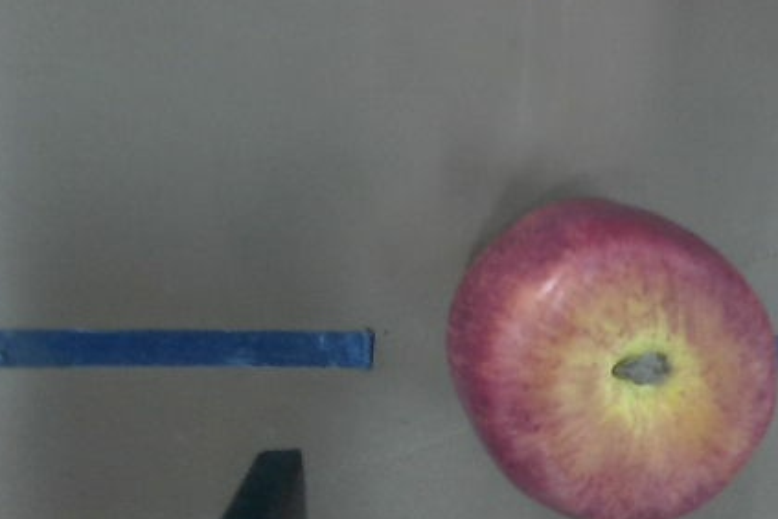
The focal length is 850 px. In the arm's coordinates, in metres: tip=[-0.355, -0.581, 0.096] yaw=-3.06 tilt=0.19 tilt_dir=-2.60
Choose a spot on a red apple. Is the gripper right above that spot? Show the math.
Red apple: pixel (611, 348)
Where the gripper would land: (522, 407)
Error right in the picture ≈ 0.020 m
Error up in the picture ≈ 0.013 m
Picture right, in the arm's axes = (cos(yaw), sin(yaw)) = (cos(-3.06), sin(-3.06)) = (-0.997, -0.082)
Picture up, in the arm's axes = (-sin(yaw), cos(yaw)) = (0.082, -0.997)
Move = error right × picture right + error up × picture up = 0.020 × (-0.997, -0.082) + 0.013 × (0.082, -0.997) = (-0.019, -0.015) m
Target = tip + move = (-0.355, -0.581) + (-0.019, -0.015) = (-0.374, -0.596) m
Distance to move = √((-0.019)² + (-0.015)²) = 0.024 m
Lined up (within 0.02 m)? 0.024 ≥ 0.02, so no
